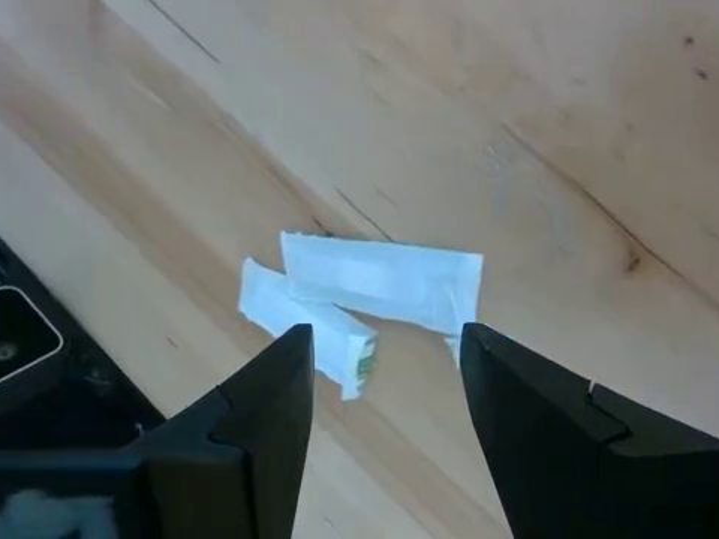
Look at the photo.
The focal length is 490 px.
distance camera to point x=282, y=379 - 7.8 centimetres
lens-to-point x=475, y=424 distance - 9.9 centimetres
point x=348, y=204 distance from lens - 13.5 centimetres
